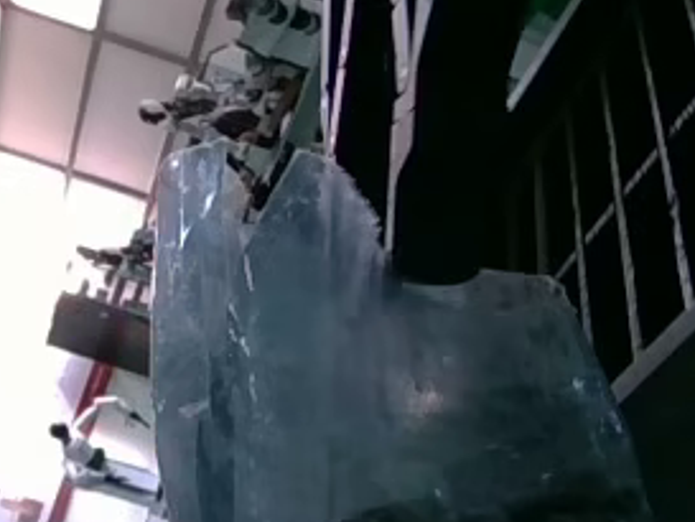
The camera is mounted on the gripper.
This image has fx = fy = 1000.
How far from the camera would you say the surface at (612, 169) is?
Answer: 0.57 m
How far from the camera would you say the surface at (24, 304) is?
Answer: 9.19 m
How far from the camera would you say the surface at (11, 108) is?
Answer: 8.87 m
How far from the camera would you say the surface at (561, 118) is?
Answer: 0.67 m
